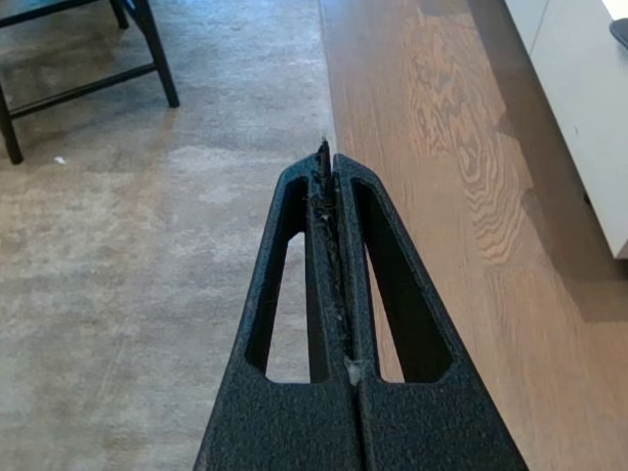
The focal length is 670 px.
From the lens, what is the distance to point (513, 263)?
4.527ft

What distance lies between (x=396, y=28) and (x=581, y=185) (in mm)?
678

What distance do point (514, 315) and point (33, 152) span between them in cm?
114.4

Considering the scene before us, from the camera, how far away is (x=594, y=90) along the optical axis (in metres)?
1.291

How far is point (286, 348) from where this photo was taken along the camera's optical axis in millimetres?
1202

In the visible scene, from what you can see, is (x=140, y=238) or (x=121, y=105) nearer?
(x=140, y=238)

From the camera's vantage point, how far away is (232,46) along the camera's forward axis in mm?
1777

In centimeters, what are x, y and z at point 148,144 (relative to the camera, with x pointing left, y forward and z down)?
(40.2, 155.5, -21.7)

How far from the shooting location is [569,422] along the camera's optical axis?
1.186 metres

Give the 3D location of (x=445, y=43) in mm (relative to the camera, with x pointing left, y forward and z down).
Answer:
(-351, 1797, -521)

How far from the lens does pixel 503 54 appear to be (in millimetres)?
1777

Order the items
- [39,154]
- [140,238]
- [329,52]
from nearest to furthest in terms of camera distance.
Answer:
1. [140,238]
2. [39,154]
3. [329,52]

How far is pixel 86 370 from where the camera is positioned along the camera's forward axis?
47.79 inches

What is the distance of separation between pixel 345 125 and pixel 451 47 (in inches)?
16.66

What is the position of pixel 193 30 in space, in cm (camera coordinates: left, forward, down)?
(34.4, 181.8, -57.8)

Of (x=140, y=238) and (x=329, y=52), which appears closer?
(x=140, y=238)

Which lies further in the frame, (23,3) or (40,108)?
(23,3)

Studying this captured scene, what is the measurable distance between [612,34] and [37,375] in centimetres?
119.9

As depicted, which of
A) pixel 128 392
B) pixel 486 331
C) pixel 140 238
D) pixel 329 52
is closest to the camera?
pixel 128 392

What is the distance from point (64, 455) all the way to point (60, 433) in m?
0.039

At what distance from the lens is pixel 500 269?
1.369 metres

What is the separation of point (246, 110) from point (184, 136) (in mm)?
171

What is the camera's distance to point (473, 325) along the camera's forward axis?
129.4 centimetres
